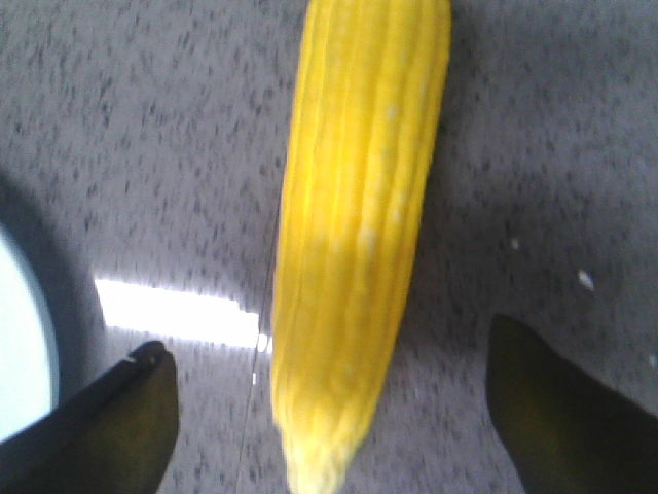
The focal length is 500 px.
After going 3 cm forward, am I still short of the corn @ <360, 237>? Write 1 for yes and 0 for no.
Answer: 1
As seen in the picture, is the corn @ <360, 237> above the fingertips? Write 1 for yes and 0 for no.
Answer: 1
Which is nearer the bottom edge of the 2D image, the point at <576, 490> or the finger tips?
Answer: the point at <576, 490>
